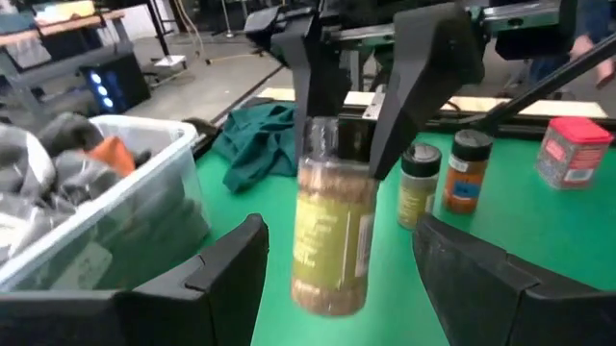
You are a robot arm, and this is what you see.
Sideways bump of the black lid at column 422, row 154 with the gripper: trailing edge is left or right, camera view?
left
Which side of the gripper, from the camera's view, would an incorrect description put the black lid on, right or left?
left
